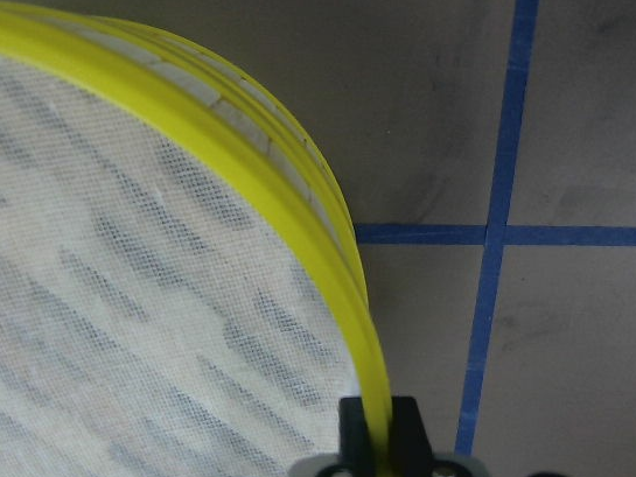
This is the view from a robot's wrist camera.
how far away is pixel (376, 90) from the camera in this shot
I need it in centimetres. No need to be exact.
Depth: 23 cm.

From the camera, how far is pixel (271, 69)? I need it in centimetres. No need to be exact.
Somewhere near 23 cm.

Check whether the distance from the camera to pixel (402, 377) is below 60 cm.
yep

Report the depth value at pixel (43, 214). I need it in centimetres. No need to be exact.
About 19 cm.

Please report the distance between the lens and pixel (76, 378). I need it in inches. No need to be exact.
The camera is 8 in from pixel (76, 378).

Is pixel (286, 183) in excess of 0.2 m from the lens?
nope

